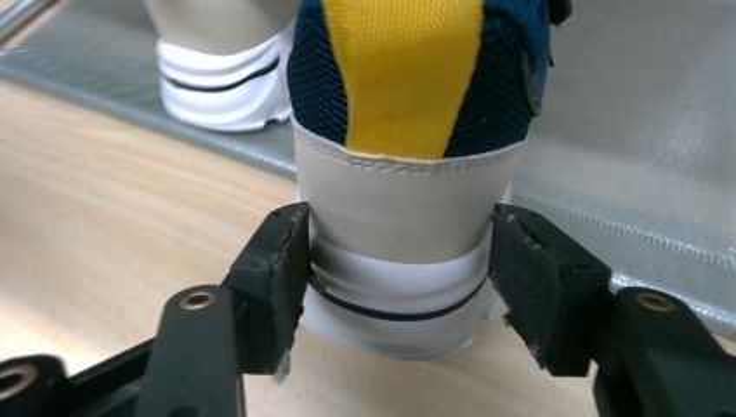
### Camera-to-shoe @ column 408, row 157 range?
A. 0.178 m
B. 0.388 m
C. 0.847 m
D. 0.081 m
D

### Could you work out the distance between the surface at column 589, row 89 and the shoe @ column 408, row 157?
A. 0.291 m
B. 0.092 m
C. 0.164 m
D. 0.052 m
C

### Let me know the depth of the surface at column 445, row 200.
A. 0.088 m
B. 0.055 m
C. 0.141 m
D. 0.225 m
A

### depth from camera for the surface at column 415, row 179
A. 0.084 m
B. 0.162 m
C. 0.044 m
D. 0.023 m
A

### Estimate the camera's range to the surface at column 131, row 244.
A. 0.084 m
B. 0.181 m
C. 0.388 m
B

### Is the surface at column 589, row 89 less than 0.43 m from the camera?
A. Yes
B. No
A

